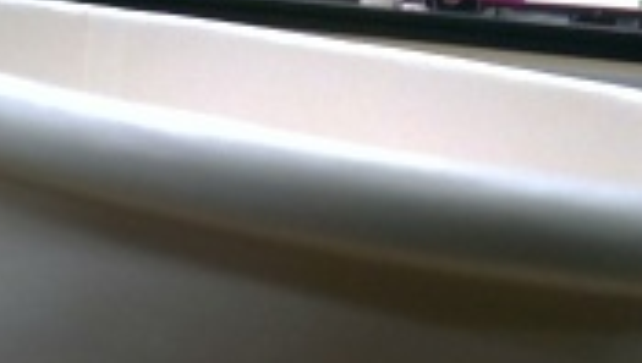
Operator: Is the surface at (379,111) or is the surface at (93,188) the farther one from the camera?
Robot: the surface at (379,111)
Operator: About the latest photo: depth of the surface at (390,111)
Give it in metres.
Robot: 0.114 meters
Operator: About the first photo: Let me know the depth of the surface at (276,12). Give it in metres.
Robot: 1.076 meters
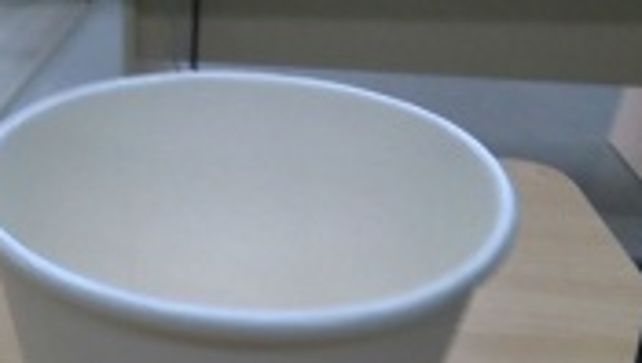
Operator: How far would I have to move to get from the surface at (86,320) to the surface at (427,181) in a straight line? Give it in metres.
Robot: 0.074 meters
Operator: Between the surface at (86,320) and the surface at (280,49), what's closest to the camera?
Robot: the surface at (86,320)
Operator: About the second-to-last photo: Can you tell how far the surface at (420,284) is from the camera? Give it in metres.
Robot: 0.042 meters
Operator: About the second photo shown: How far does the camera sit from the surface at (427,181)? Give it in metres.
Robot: 0.153 meters
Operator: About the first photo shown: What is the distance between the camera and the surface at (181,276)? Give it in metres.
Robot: 0.042 meters
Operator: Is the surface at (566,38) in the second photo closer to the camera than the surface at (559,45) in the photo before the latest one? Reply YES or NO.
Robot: NO
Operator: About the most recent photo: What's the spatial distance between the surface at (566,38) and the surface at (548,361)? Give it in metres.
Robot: 1.396 meters
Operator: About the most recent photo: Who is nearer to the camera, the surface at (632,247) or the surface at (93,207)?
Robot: the surface at (93,207)
